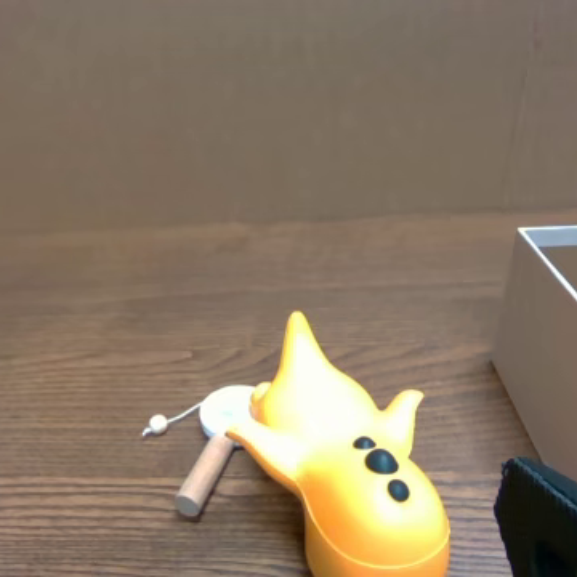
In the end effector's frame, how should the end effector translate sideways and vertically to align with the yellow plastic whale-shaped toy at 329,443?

right 39 millimetres, then down 98 millimetres

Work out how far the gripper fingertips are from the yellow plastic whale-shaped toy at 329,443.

157 millimetres

